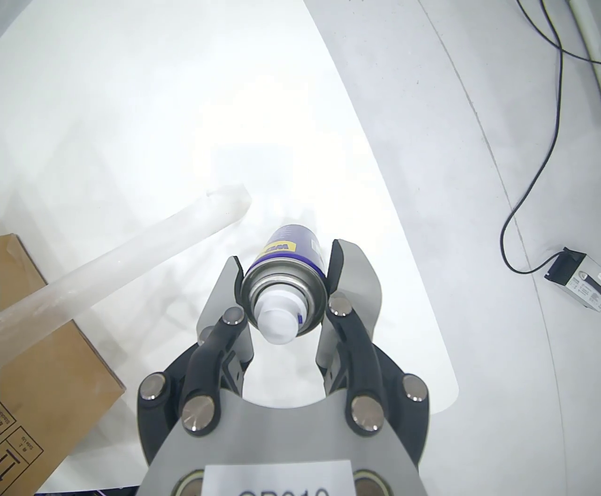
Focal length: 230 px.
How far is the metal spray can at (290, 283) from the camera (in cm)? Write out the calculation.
Actual size ≈ 3.8 cm
Opposite edges: (240, 288), (325, 280)
Size in the image = √((325 − 240)² + (288 − 280)²) = 85 px
Depth = focal length × actual size ÷ size in the image = 230 × 3.8 ÷ 85 = 10.3 cm
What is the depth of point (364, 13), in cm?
65.0
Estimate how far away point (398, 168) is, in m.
0.735
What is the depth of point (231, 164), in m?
0.206
